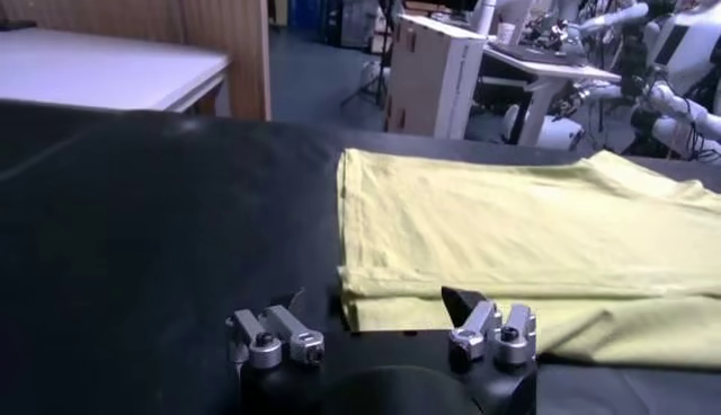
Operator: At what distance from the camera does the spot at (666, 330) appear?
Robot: 289 millimeters or so.
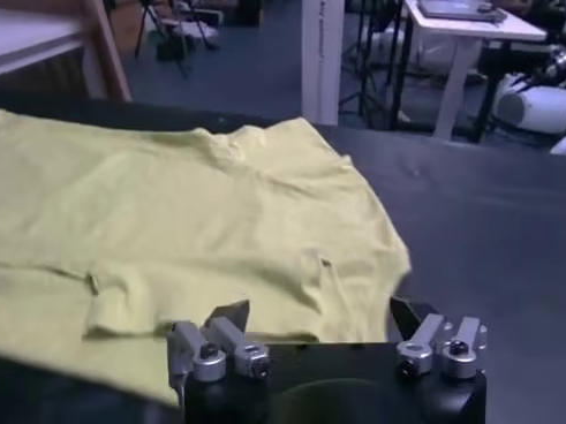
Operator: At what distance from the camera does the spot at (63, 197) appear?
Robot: 402 millimeters or so.
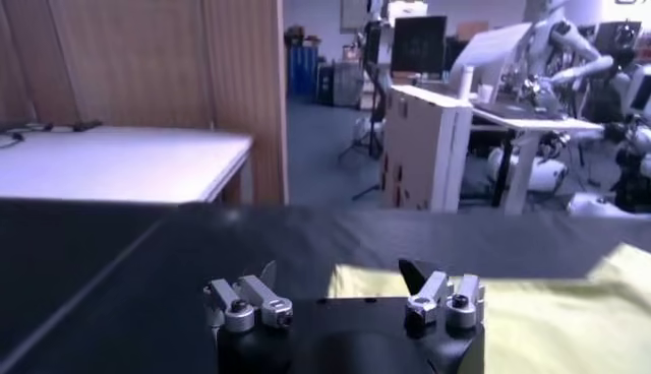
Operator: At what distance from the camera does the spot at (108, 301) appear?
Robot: 368 millimeters or so.
